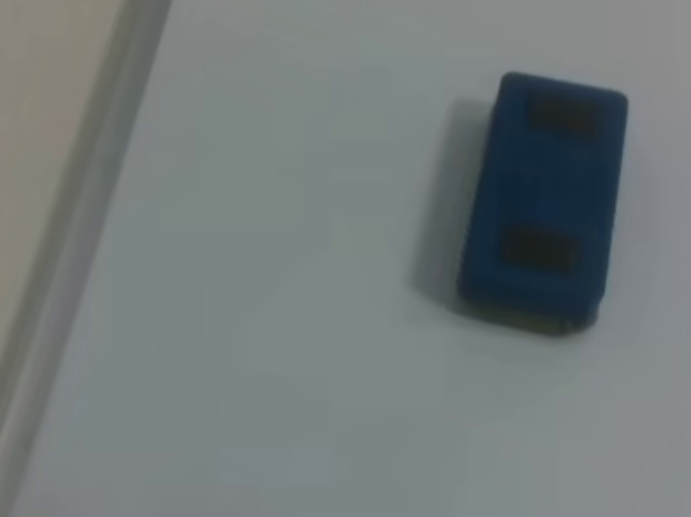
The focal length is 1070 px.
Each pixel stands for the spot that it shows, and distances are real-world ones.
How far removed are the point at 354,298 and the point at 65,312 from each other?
0.362 ft

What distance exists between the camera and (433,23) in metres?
0.479

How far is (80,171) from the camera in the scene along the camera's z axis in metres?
0.443

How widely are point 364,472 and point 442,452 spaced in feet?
0.092

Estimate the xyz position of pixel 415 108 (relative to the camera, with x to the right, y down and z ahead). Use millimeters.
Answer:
(30, -63, 454)

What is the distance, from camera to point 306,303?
0.405 m

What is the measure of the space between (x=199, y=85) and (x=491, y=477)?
21.2 cm

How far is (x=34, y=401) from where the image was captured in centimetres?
38.6

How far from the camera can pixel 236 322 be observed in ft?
1.318

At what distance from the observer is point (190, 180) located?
0.438m

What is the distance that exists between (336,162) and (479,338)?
0.321 ft

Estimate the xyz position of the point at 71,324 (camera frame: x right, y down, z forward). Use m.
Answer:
(-0.104, 0.025, 0.404)

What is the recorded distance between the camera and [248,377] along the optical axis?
389 mm

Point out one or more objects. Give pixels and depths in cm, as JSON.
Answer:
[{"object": "whiteboard eraser", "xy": [545, 201], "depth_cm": 40.5}]

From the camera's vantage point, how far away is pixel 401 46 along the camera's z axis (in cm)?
47.3
